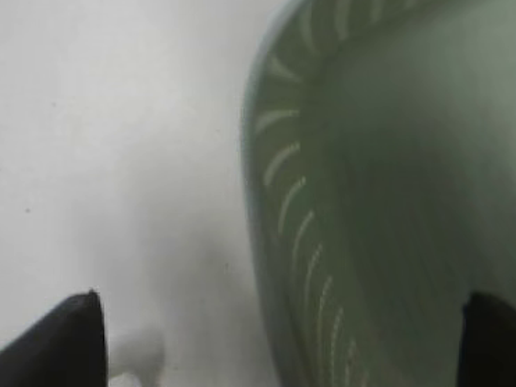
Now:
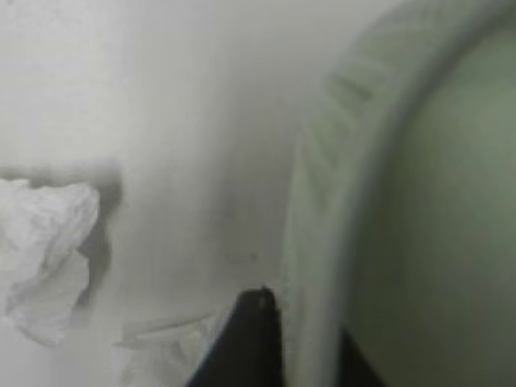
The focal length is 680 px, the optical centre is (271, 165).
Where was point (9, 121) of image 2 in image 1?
hidden
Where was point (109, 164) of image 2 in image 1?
[149, 335]
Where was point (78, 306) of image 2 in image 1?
out of view
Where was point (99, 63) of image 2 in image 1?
[117, 245]
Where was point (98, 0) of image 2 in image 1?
[102, 189]
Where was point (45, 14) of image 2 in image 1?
[58, 215]
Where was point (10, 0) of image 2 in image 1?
[24, 211]
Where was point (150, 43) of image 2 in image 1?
[160, 215]
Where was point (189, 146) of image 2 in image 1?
[220, 301]
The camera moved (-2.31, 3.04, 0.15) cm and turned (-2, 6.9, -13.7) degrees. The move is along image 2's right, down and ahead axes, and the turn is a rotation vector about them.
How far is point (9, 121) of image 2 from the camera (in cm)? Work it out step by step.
In image 1: hidden, so can't triangulate
Depth ≈ 18.8 cm
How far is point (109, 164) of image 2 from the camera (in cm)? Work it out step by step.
In image 1: (149, 335)
Lens distortion: small
Without the rotation = (149, 335) rotated by (2, -6.9, 13.7) degrees = (29, 271)
Shift in y = 271 - 164 = 107 px
Pixels from centre = 271 - 165 = 106 px
Depth = (focal length * move down - pixels from centre * move ahead) / shift = (680 * 3.04 - 106 * 0.15) / 107 = (2067.2 - 15.9) / 107 = 2051.3 / 107 = 19.2 cm
